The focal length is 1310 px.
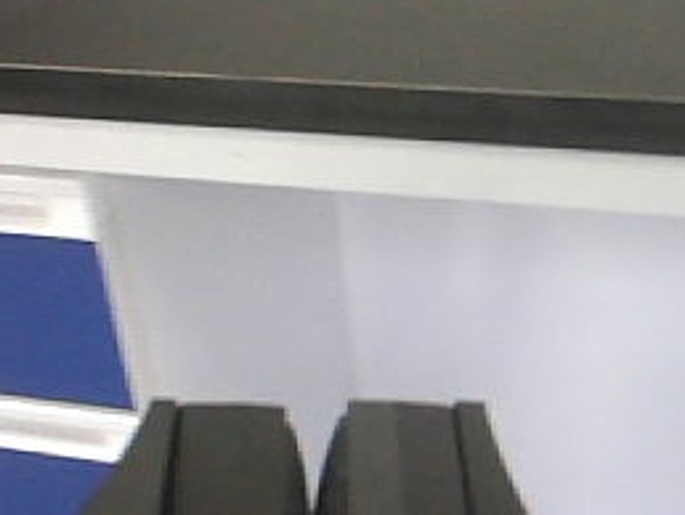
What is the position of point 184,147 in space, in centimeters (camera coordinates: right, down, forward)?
(-6.6, -4.6, 54.3)

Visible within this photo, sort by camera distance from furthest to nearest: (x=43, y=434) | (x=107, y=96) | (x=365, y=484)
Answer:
1. (x=43, y=434)
2. (x=107, y=96)
3. (x=365, y=484)

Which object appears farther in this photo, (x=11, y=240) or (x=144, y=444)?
(x=11, y=240)

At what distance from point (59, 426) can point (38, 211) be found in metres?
0.13

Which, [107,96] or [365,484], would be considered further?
[107,96]

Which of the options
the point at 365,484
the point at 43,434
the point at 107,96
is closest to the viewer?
the point at 365,484

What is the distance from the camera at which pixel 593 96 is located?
1.549 ft

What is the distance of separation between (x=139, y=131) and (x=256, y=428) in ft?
1.46

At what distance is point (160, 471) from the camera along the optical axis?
106 mm

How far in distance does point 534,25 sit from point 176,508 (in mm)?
439

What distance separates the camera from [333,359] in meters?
1.13

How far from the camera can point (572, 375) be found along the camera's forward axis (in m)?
1.15

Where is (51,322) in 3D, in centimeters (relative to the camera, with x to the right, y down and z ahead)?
(-14.3, 3.2, 65.0)

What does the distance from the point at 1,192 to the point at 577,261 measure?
596 millimetres

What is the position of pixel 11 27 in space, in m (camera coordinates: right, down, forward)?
(-0.147, -0.102, 0.576)

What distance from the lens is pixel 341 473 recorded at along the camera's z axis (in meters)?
0.11

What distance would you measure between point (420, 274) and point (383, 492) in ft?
3.44

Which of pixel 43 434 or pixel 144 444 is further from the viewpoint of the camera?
pixel 43 434

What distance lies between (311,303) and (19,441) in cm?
33.5

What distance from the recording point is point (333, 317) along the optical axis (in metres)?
1.11

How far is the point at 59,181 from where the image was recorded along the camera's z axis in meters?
0.59

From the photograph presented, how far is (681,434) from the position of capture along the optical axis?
1143 mm

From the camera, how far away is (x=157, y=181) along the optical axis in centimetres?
63.3
